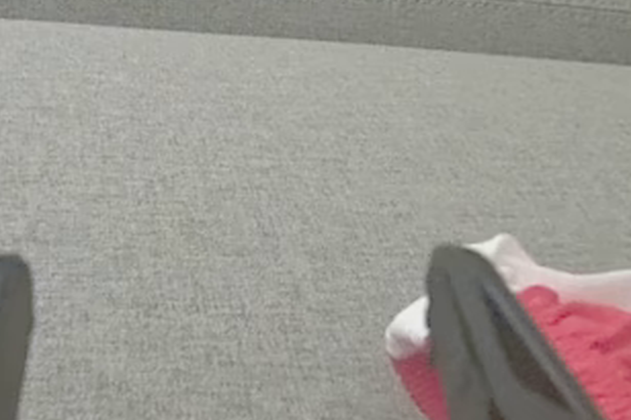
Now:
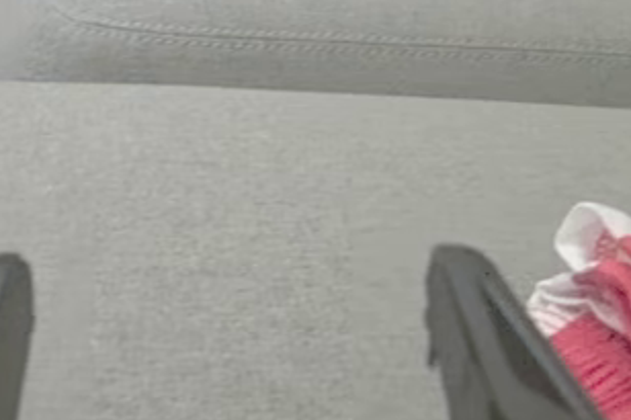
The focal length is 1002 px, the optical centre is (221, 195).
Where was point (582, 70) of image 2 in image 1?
[477, 16]
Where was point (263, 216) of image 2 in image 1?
[109, 171]
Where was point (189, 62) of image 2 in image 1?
out of view
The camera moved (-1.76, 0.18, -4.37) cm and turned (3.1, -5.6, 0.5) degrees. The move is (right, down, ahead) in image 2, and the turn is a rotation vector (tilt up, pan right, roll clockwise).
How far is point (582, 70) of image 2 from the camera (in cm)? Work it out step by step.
Same point in image 1: (477, 16)
Lens distortion: small
With the camera's turn undone = (477, 16) rotated by (-3.1, 5.6, -0.5) degrees = (580, 64)
Shift in y = 64 - 70 = -6 px, too small to triangulate
Depth by eye ≈ 57.4 cm
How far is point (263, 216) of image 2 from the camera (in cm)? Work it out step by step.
Same point in image 1: (109, 171)
Lens distortion: small
With the camera's turn undone = (109, 171) rotated by (-3.1, 5.6, -0.5) degrees = (207, 226)
Shift in x = 207 - 263 = -56 px
Pixels from centre = 207 - 221 = -14 px
Depth = (focal length * move right - pixels from centre * move ahead) / shift = (1002 * (-1.76) - (-14) * (-4.37)) / (-56) = (-1763.52 - 61.18) / (-56) = -1824.7 / (-56) = 32.6 cm
